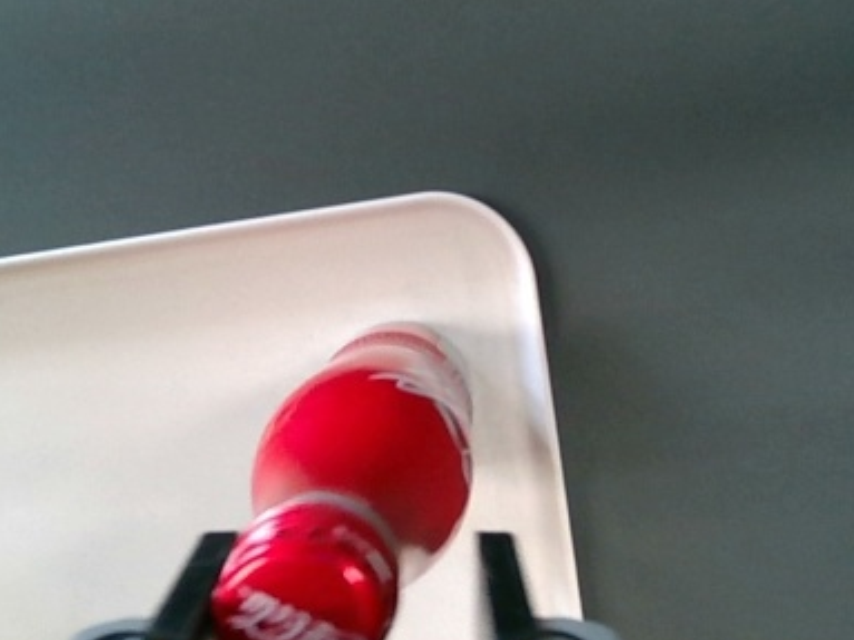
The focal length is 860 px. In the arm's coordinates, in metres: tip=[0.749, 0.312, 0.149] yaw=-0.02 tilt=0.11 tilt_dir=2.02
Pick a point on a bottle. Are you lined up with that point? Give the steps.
Bottle: pixel (360, 460)
Going straight down, the gripper lands at: (346, 577)
Gap right in the picture ~ 0.002 m
Gap up in the picture ~ 0.018 m
Picture right, in the arm's axes = (cos(yaw), sin(yaw)) = (cos(-0.02), sin(-0.02)) = (1.000, -0.020)
Picture up, in the arm's axes = (-sin(yaw), cos(yaw)) = (0.020, 1.000)
Move = gap right * picture right + gap up * picture up = 0.002 * (1.000, -0.020) + 0.018 * (0.020, 1.000) = (0.002, 0.018) m
New position = tip + move = (0.749, 0.312) + (0.002, 0.018) = (0.751, 0.330) m
Length of the move = sqrt(0.002**2 + 0.018**2) = 0.018 m
Lined up (within 0.02 m)? 0.018 < 0.02, so yes
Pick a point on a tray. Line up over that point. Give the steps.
Tray: pixel (12, 415)
Going straight down, the gripper lands at: (346, 577)
Gap right in the picture ~ -0.144 m
Gap up in the picture ~ 0.002 m
Picture right, in the arm's axes = (cos(yaw), sin(yaw)) = (cos(-0.02), sin(-0.02)) = (1.000, -0.020)
Picture up, in the arm's axes = (-sin(yaw), cos(yaw)) = (0.020, 1.000)
Move = gap right * picture right + gap up * picture up = -0.144 * (1.000, -0.020) + 0.002 * (0.020, 1.000) = (-0.144, 0.005) m
New position = tip + move = (0.749, 0.312) + (-0.144, 0.005) = (0.605, 0.317) m
Length of the move = sqrt((-0.144)**2 + 0.005**2) = 0.144 m
Lined up to begin with (within 0.02 m)? 0.144 >= 0.02, so no
